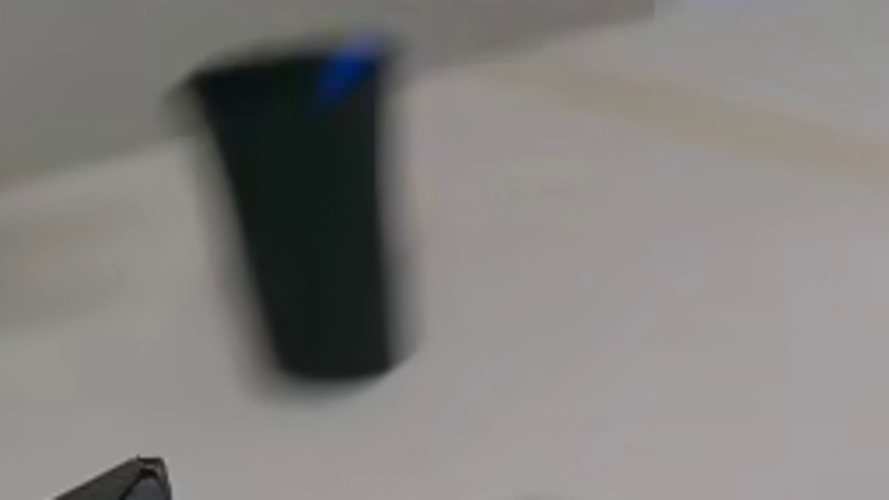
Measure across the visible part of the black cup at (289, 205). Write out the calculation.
Actual size ≈ 12.4 cm
Edges: (288, 51), (292, 376)
Apparent size = √((292 - 288)² + (376 - 51)²) = 325 px
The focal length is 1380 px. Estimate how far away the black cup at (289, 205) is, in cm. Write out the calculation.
Distance = focal length · actual size / apparent size = 1380 · 12.4 / 325 = 52.7 cm
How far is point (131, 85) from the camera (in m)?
1.30
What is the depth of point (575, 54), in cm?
92.1
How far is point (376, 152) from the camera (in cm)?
50.2
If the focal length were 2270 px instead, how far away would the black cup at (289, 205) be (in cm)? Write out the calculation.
Distance = focal length · actual size / apparent size = 2270 · 12.4 / 325 = 86.6 cm
